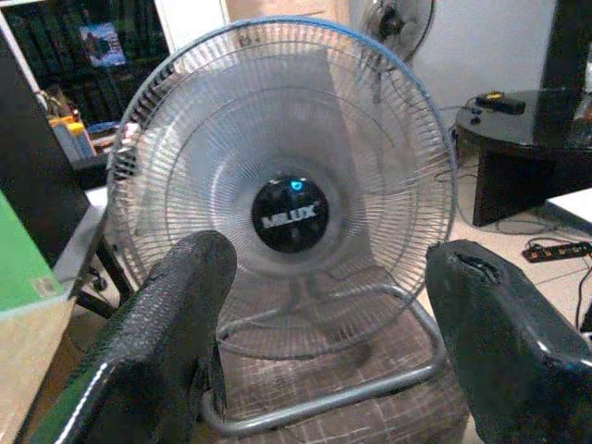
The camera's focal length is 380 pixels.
If you measured from the camera, would the spot at (531, 288) or the spot at (310, 152) be closer? the spot at (531, 288)
Compared to the spot at (165, 76), how much farther from the lens is the spot at (359, 313)? approximately 12.9 cm
Can you tell how far the spot at (355, 363) is from the camera? approximately 58.5 cm
What's the distance to the spot at (174, 178) from the camera position? approximately 43.1 cm
What distance is the spot at (398, 111) from the camera at? approximately 44.4 cm
Determine the distance from the spot at (398, 111) to the spot at (355, 363). approximately 38.0 cm
